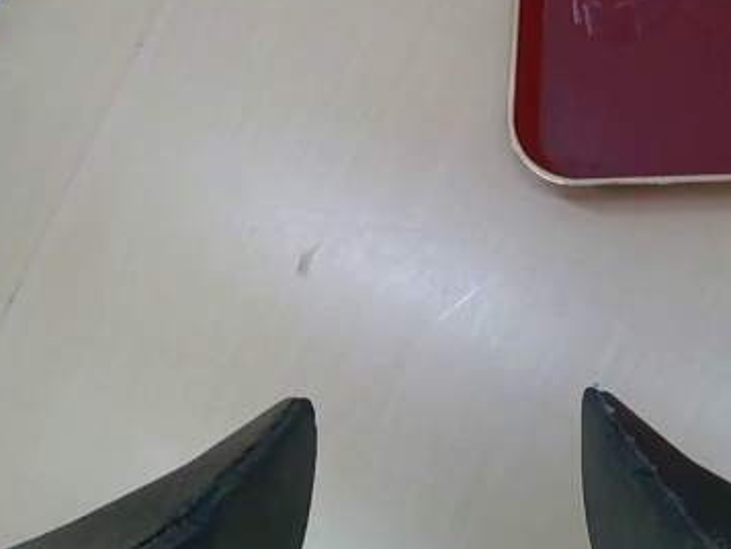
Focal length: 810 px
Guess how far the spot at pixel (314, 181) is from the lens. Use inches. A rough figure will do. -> 14in.
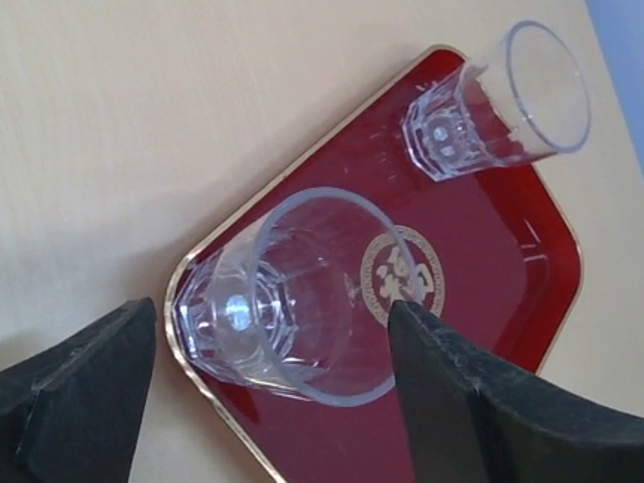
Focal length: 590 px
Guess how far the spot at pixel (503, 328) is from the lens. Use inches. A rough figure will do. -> 13in.
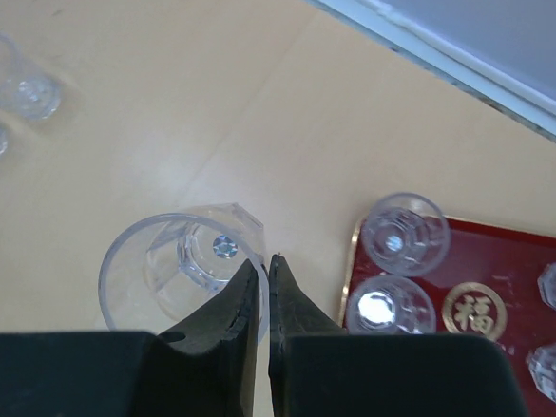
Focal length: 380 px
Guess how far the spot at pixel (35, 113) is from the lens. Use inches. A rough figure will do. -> 16in.
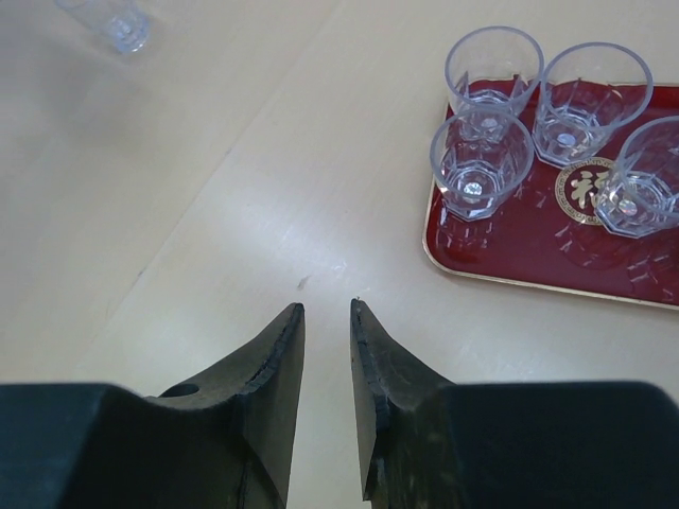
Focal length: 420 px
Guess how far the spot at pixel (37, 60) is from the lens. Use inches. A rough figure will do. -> 19in.
